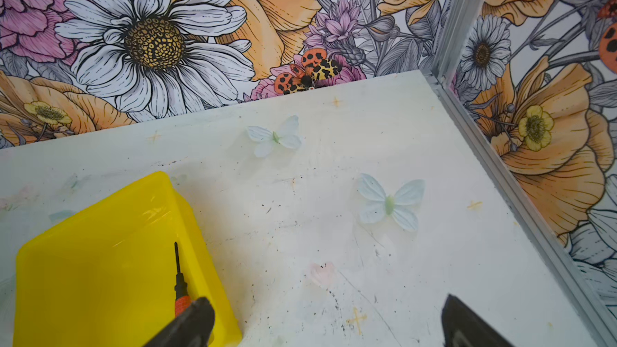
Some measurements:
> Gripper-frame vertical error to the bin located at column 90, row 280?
down: 183 millimetres
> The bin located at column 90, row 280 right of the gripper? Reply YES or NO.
NO
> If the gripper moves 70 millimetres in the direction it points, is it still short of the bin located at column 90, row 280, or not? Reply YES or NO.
YES
